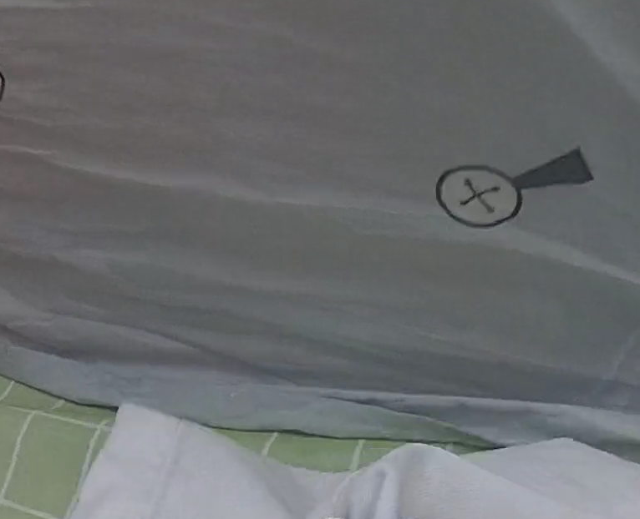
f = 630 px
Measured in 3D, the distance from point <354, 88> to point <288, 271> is 8.3 cm.
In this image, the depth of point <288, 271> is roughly 24.0 cm.
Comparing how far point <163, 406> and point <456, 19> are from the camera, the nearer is point <456, 19>.
